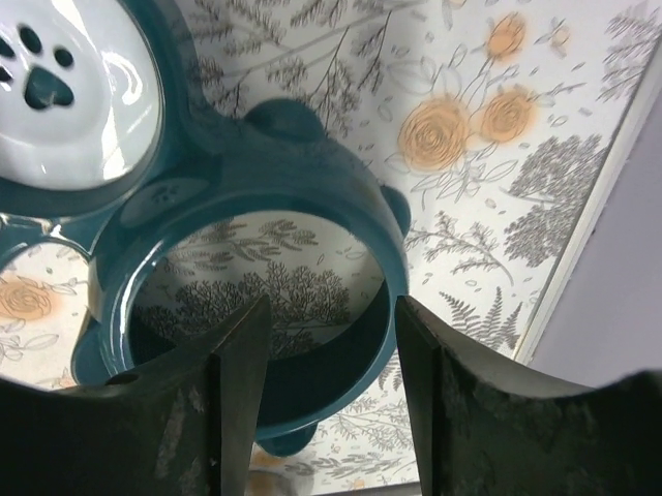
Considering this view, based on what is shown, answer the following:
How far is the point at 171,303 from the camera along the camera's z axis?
23.7cm

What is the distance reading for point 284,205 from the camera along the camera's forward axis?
0.156m

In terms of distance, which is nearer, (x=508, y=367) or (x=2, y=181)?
(x=508, y=367)

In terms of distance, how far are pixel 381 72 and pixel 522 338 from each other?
0.236m

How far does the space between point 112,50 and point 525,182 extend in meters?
0.218

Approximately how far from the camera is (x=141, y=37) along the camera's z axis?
0.142 m

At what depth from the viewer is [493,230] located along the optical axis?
25.4 cm

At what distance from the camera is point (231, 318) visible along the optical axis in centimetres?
11.7

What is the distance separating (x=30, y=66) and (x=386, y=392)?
11.47 inches

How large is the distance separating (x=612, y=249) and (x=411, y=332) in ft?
0.816

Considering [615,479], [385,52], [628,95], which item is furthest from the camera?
[628,95]

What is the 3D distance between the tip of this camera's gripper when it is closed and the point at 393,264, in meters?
0.046

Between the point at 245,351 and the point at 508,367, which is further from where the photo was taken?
the point at 245,351

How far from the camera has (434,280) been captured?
26.7 cm

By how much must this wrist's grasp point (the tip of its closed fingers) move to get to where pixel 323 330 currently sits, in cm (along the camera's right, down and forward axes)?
(-0.6, 3.3, 12.2)

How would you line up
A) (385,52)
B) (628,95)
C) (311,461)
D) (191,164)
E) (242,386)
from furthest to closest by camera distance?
1. (311,461)
2. (628,95)
3. (385,52)
4. (191,164)
5. (242,386)

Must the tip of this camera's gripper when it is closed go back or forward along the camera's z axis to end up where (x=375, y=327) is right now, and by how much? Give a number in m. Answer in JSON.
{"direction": "forward", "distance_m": 0.076}

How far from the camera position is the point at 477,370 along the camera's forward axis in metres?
0.076

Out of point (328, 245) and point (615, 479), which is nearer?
point (615, 479)

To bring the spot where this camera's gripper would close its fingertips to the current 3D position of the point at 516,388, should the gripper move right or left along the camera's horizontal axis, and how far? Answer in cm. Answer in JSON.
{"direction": "right", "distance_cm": 3.1}

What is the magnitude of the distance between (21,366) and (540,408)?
0.962 ft

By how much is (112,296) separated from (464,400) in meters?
0.134

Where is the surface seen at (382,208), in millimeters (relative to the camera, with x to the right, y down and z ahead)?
(22, -21, 191)

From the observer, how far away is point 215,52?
174 mm

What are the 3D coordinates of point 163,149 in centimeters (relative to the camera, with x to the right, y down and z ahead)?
(-6.6, -4.0, 15.5)

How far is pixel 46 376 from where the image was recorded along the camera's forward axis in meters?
0.249

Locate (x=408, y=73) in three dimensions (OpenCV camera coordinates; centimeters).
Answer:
(3.5, -8.6, 19.4)
